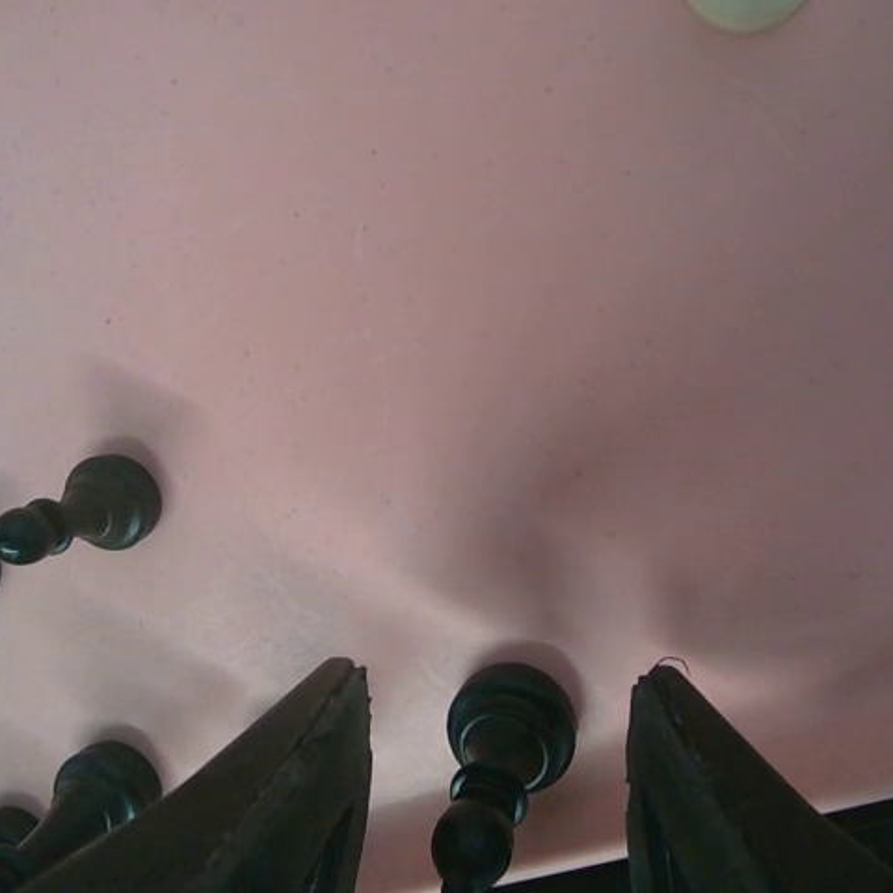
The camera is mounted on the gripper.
- how far ahead along the gripper direction is the black pawn at pixel x=110, y=506
(Unit: metres) Just the number.
= 0.025
- Report the horizontal and vertical correction that brings the gripper in line with the black pawn at pixel x=110, y=506. (Unit: metres) Just the number. Use signs: + is right and up.
= (-0.062, 0.015)
